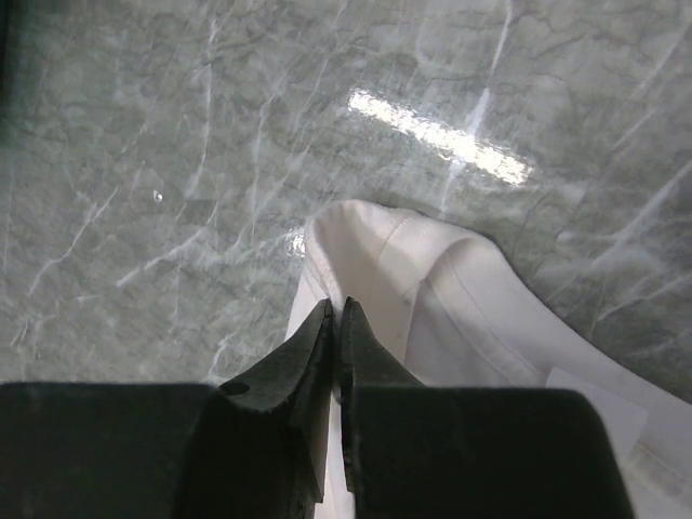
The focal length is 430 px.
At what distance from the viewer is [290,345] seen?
101mm

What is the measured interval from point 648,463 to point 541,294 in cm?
6.1

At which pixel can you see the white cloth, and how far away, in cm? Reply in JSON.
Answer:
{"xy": [465, 313], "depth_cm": 15.7}

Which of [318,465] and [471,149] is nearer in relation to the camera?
[318,465]

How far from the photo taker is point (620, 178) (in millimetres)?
132

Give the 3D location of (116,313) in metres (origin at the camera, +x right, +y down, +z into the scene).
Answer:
(-0.145, 0.034, 0.256)

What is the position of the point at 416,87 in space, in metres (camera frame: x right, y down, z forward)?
(0.023, -0.063, 0.156)

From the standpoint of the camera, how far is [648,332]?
13.4 centimetres

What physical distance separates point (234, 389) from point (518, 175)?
11.6 centimetres

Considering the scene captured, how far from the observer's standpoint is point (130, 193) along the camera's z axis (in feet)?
0.773

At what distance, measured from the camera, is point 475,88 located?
14.7 centimetres

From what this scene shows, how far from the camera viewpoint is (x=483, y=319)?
0.504 ft

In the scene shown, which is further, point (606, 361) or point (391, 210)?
point (391, 210)

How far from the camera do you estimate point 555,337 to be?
0.143 meters

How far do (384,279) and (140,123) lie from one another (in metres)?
0.161

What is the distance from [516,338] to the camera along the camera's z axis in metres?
0.149

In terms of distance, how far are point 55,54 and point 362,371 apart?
0.282 meters

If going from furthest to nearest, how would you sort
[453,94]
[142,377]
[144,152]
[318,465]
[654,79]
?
[142,377], [144,152], [453,94], [654,79], [318,465]
